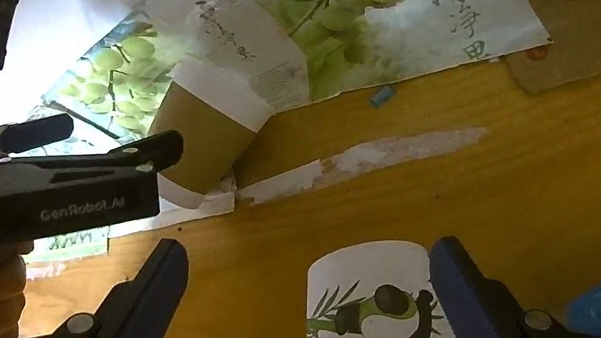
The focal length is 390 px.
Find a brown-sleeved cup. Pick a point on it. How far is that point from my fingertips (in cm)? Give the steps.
Where the fingertips would meet: pixel (314, 246), depth ≈ 12.9 cm
Brown-sleeved cup: pixel (212, 107), depth ≈ 21.7 cm
Forward = object depth - fingertip depth = 21.7 - 12.9 = 8.8 cm
Right of the fingertips ≈ -5.8 cm
Down from the fingertips ≈ -5.6 cm
Distance = √(forward² + right² + down²) = √(8.8² + (-5.8)² + (-5.6)²) = 11.9 cm
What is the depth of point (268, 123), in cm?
26.5
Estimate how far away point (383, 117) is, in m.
0.221
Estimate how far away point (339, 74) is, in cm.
25.2
